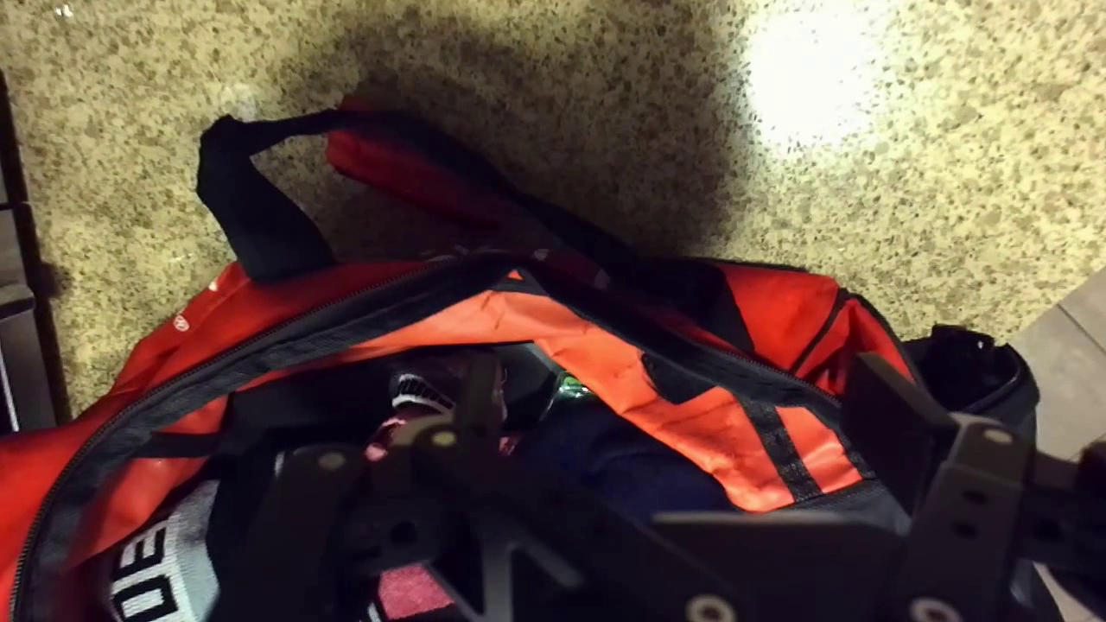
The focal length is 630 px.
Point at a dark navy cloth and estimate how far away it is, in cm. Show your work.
Position in the image: (622, 457)
Opposite edges: (539, 423), (719, 510)
Apparent size = √((719 − 539)² + (510 − 423)²) = 200 px
True size ≈ 10.2 cm
Depth = focal length × true size ÷ apparent size = 630 × 10.2 ÷ 200 = 32.1 cm
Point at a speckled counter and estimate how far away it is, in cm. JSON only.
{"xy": [976, 208], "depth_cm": 34.1}
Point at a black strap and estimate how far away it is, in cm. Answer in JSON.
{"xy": [259, 216], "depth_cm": 25.8}
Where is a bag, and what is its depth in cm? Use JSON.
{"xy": [782, 311], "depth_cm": 31.9}
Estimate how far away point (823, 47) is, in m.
0.324
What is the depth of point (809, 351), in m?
0.323
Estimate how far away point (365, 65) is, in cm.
34.8
